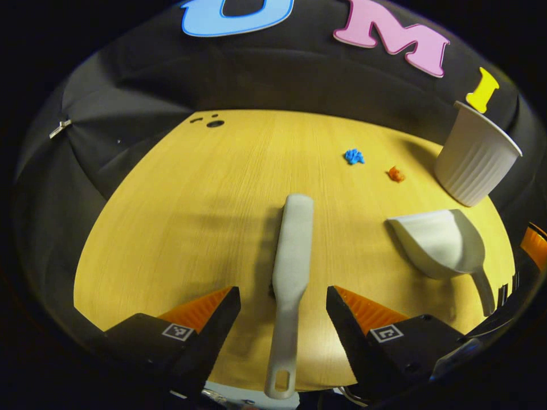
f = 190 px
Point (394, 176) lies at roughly 32.7 centimeters from the camera.
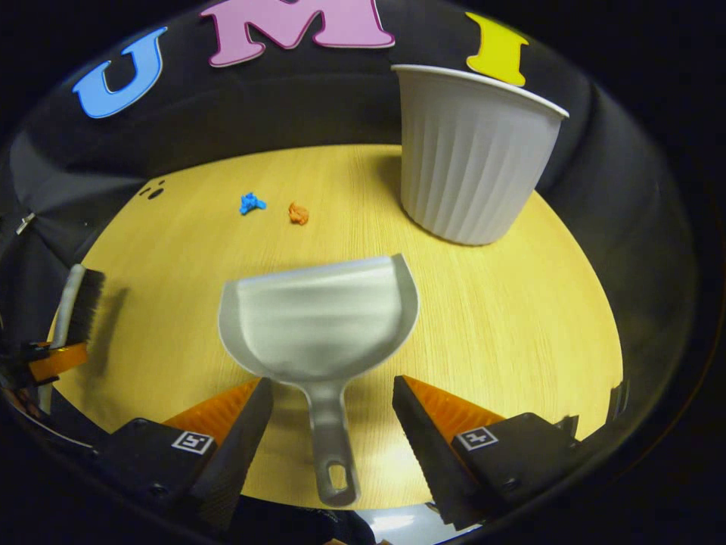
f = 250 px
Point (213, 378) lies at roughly 19.2 centimeters from the camera.
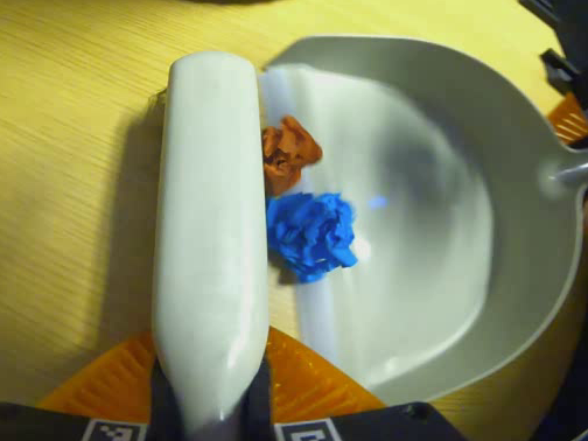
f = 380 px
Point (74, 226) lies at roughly 15.1 centimeters from the camera.
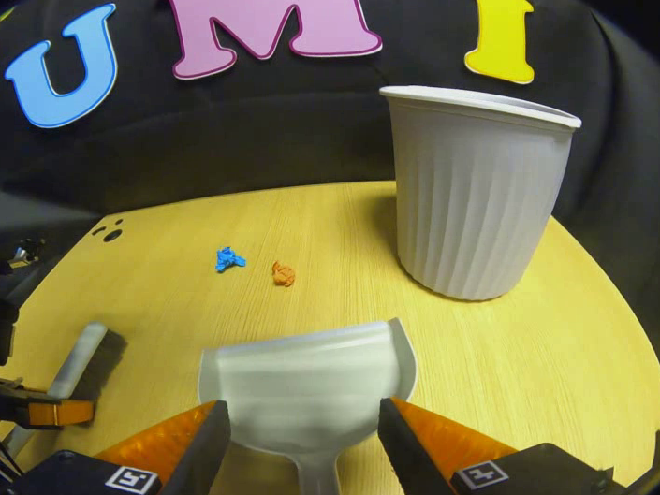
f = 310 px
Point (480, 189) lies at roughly 23.4 centimeters from the camera.
